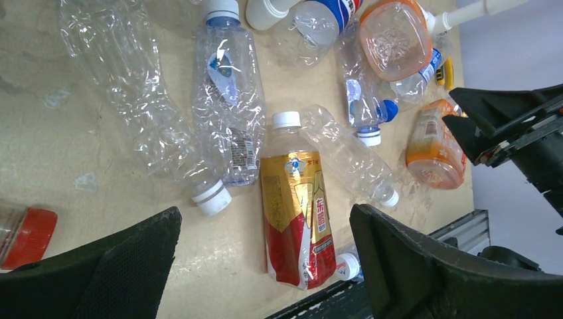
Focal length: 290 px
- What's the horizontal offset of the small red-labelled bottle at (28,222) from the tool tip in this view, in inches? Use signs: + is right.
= -6.3
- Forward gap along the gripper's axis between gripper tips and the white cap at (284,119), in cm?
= 15.3
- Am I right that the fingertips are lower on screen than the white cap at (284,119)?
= yes
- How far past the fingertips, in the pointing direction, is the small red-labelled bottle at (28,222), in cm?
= 1.2
